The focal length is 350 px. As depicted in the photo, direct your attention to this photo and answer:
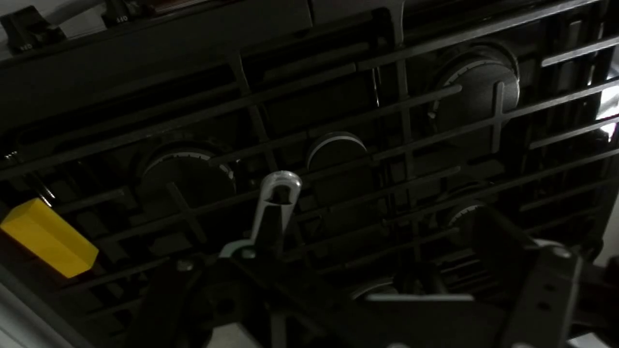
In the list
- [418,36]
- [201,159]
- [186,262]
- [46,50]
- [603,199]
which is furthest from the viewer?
[603,199]

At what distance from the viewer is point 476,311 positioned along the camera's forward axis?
9.2cm

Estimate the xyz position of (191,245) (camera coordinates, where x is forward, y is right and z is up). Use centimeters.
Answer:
(43.9, -14.9, -8.6)

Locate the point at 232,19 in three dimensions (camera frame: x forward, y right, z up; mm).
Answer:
(290, -65, 128)

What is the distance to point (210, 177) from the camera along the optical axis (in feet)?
1.310

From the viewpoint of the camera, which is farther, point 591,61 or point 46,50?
point 591,61

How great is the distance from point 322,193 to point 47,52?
11.63 inches

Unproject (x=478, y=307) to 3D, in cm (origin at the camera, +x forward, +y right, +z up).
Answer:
(9.4, 4.4, -3.5)

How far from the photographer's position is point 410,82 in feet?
1.357

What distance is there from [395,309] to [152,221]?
13.59 inches

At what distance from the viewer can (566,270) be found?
0.105m

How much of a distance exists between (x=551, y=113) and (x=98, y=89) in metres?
0.484

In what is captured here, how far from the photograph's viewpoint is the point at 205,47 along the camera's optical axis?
297 millimetres

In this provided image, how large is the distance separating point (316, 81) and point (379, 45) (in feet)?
0.236

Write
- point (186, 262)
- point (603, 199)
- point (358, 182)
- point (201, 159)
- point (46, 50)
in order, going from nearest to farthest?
point (186, 262)
point (46, 50)
point (201, 159)
point (358, 182)
point (603, 199)

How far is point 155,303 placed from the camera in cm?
9.1

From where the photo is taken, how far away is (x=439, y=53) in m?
0.419

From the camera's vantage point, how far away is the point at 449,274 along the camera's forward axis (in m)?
0.528

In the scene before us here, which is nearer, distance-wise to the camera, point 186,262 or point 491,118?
point 186,262

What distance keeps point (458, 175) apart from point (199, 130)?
32.6 centimetres

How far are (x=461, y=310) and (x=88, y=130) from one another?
342 millimetres

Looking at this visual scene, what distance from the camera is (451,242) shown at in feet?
1.618

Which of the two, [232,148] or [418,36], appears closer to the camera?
[418,36]
